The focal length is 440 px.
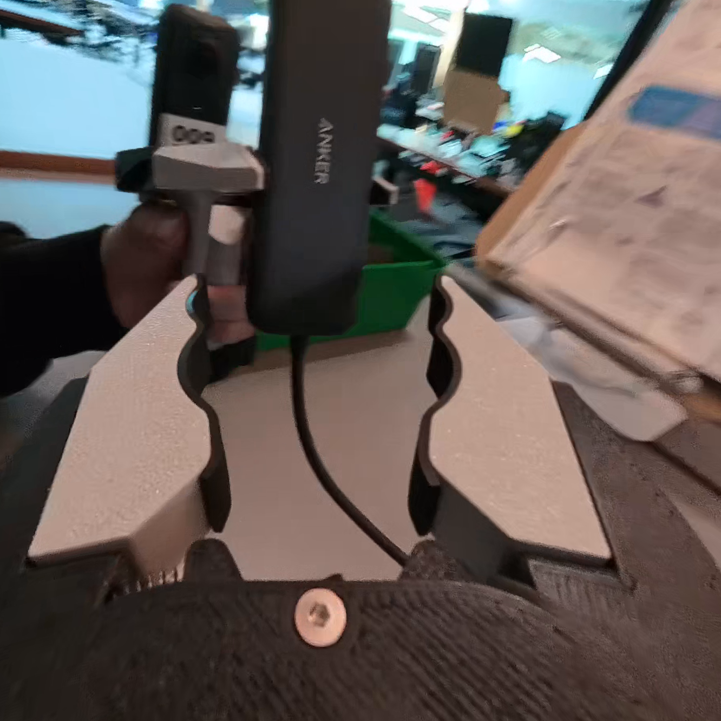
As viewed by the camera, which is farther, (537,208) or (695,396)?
(537,208)

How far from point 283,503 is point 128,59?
518.0 cm

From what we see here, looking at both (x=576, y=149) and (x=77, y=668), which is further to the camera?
(x=576, y=149)

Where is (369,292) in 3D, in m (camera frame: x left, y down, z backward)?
(-0.008, -0.076, -0.456)

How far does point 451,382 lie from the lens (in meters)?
0.093

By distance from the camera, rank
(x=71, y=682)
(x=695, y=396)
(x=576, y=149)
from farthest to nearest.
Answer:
(x=576, y=149) > (x=695, y=396) > (x=71, y=682)

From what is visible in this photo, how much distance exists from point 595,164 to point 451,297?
0.526 metres

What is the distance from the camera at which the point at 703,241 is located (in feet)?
1.511

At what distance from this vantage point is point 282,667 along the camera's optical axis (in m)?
0.049

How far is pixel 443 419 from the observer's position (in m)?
0.083

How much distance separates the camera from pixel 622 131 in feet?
1.689

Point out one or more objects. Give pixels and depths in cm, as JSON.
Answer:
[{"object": "green bin", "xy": [396, 288], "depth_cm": 48.1}, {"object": "tilted document stand", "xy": [677, 198], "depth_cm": 47.8}]

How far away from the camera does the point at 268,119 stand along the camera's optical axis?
0.122m

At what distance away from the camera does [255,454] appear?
0.332m

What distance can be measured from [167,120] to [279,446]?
0.240 m

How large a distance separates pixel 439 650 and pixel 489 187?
200.7 cm

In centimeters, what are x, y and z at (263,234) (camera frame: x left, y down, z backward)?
(3.0, -4.0, -12.9)

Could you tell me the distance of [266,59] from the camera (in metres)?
0.118
